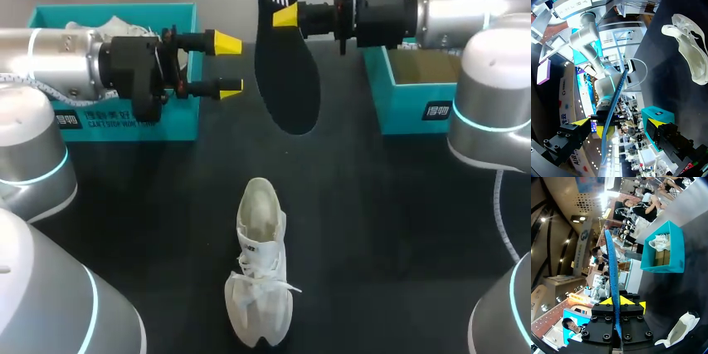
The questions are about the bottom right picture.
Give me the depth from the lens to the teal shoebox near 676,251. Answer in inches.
I'd estimate 13.0 inches.

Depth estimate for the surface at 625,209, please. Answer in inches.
That's 189.0 inches.

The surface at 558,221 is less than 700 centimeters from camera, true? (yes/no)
Yes.

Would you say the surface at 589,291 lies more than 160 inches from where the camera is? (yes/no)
No.

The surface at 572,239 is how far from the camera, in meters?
It's about 5.655 meters away.

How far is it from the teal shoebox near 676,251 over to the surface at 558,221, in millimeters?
6272 millimeters

